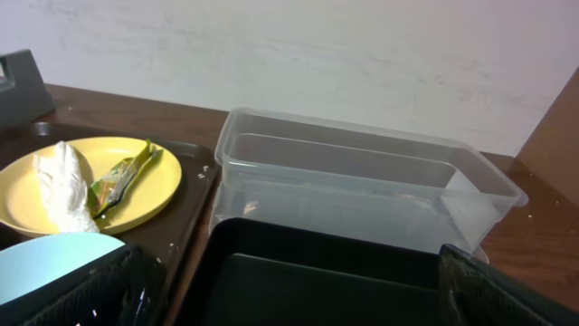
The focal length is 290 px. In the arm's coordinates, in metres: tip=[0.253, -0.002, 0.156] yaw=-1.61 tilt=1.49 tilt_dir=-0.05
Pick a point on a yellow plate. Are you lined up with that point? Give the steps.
Yellow plate: at (103, 150)
Where the gripper would land, going straight down: below the picture
Gap right in the picture ≈ -0.237 m
Gap up in the picture ≈ 0.288 m
Picture right, in the arm's axes = (cos(yaw), sin(yaw)) = (cos(-1.61), sin(-1.61)) = (-0.039, -0.999)
Picture up, in the arm's axes = (-sin(yaw), cos(yaw)) = (0.999, -0.039)
Move = gap right · picture right + gap up · picture up = -0.237 · (-0.039, -0.999) + 0.288 · (0.999, -0.039) = (0.297, 0.226) m
Goal = tip + move = (0.253, -0.002) + (0.297, 0.226) = (0.550, 0.224) m
Distance to move = √(0.297² + 0.226²) = 0.373 m
Lined up (within 0.02 m)? 0.373 ≥ 0.02, so no
